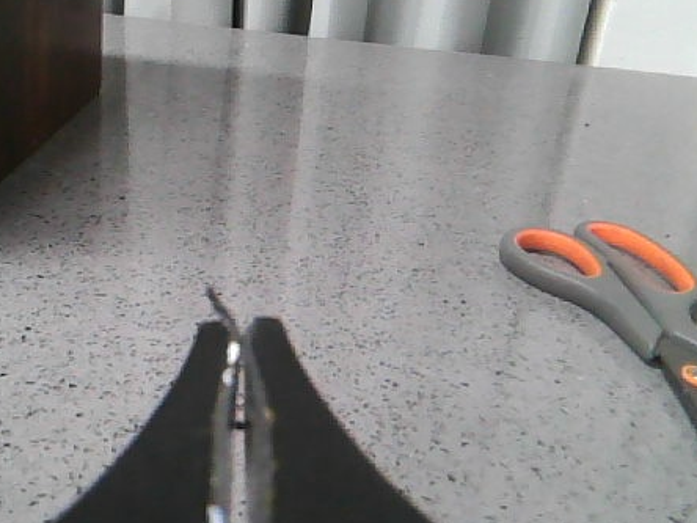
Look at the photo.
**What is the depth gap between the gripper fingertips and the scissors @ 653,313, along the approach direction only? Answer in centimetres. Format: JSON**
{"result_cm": 16.5}

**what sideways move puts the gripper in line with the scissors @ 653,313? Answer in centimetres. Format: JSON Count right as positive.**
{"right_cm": 16.3}

